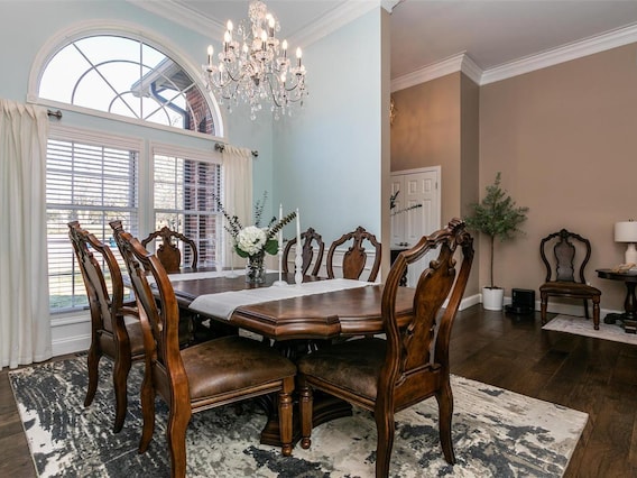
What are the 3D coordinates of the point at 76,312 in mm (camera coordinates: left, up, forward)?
(2216, -675, 3330)

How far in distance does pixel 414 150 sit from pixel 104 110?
4119 millimetres

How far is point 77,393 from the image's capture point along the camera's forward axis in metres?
2.42

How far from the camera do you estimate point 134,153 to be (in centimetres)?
367

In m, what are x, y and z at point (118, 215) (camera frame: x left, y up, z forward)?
(1.99, 0.23, 3.61)

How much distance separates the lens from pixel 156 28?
381 centimetres

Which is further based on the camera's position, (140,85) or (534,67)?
(534,67)

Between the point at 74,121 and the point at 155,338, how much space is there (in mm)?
2701

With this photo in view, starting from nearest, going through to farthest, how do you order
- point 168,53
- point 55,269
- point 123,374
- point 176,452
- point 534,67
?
point 176,452
point 123,374
point 55,269
point 168,53
point 534,67

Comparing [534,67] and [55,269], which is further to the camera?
[534,67]

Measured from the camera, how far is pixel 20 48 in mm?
3035

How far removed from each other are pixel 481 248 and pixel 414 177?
151cm

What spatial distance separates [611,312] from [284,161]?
4.58 metres

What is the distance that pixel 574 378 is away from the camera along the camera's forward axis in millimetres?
2696

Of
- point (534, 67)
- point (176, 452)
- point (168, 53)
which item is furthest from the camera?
point (534, 67)

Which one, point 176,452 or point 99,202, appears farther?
point 99,202

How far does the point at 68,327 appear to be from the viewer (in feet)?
10.8

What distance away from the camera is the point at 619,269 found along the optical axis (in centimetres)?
404

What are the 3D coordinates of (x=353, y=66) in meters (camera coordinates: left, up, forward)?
(-0.37, 1.77, 3.70)

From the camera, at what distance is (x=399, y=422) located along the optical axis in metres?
2.04

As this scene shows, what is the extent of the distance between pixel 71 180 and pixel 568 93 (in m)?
5.96

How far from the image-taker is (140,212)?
12.2 feet

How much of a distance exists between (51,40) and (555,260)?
612 centimetres
